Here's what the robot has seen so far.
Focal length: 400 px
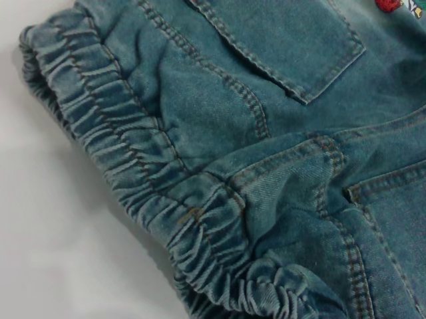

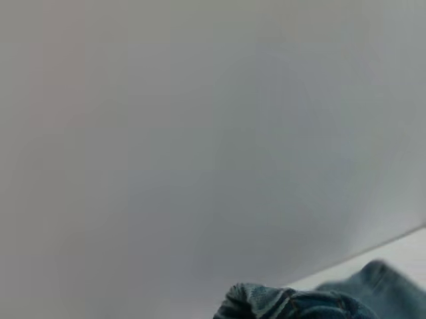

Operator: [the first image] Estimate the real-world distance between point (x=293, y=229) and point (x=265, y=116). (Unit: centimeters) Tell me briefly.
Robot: It's about 9 cm.
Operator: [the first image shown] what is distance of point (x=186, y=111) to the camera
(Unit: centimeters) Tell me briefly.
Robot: Around 30 cm.
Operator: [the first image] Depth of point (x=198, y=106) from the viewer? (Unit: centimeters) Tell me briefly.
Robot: Close to 30 cm.
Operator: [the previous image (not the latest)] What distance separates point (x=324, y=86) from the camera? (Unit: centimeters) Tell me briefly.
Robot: Depth: 35 cm.
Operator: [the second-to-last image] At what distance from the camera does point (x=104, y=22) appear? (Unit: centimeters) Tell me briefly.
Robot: Estimated at 32 cm.
